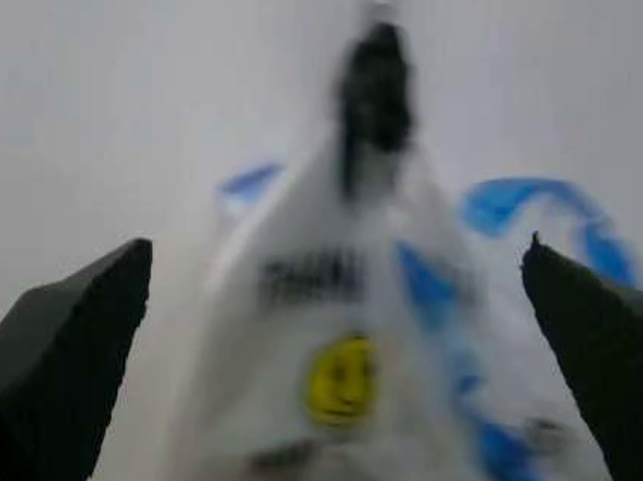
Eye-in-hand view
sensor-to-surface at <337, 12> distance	43.8 centimetres
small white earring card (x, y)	not visible
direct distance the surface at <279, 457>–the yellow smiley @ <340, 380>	8.0 centimetres
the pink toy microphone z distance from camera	no pink toy microphone in view
